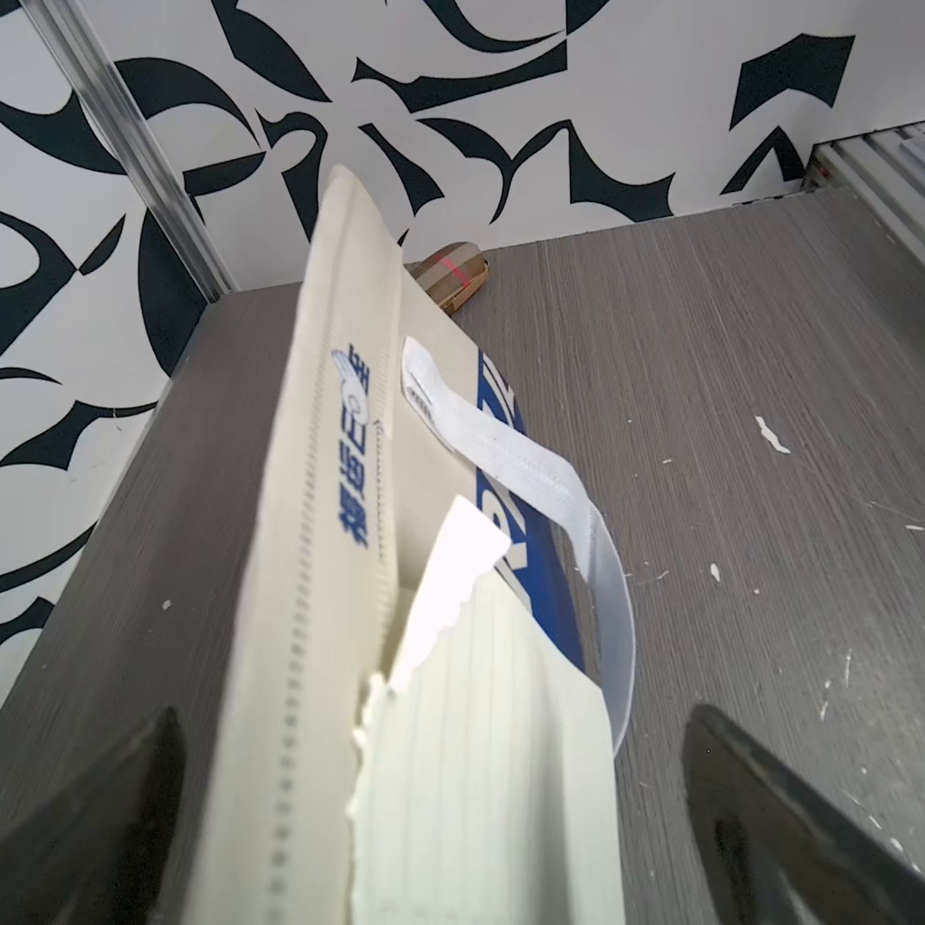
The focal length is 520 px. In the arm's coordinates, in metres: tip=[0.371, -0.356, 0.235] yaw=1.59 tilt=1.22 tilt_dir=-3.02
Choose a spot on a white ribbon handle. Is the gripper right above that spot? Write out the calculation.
White ribbon handle: pixel (478, 441)
Where the gripper would land: (423, 736)
Error right in the picture ≈ 0.013 m
Error up in the picture ≈ 0.082 m
Picture right, in the arm's axes = (cos(yaw), sin(yaw)) = (cos(1.59), sin(1.59)) = (-0.019, 1.000)
Picture up, in the arm's axes = (-sin(yaw), cos(yaw)) = (-1.000, -0.019)
Move = error right · picture right + error up · picture up = 0.013 · (-0.019, 1.000) + 0.082 · (-1.000, -0.019) = (-0.082, 0.011) m
New position = tip + move = (0.371, -0.356) + (-0.082, 0.011) = (0.289, -0.345) m
Distance to move = √((-0.082)² + 0.011²) = 0.083 m
Lined up (within 0.02 m)? 0.083 ≥ 0.02, so no
